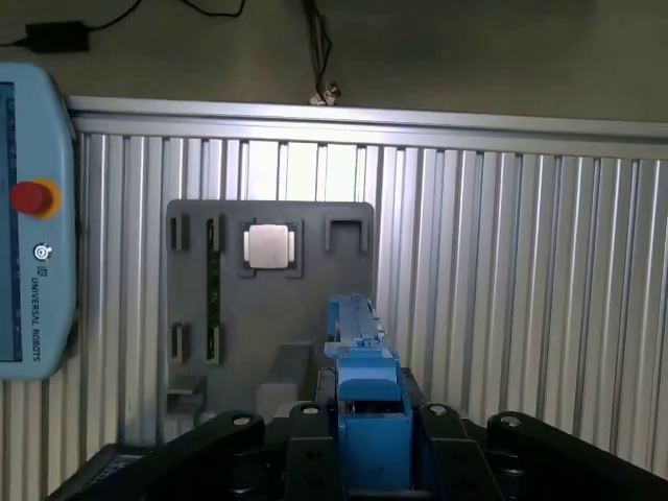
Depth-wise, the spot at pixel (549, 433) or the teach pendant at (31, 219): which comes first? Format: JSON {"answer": "spot at pixel (549, 433)"}
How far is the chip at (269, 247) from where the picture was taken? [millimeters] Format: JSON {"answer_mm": 395}
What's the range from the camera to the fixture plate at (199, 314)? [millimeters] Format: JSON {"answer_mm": 411}
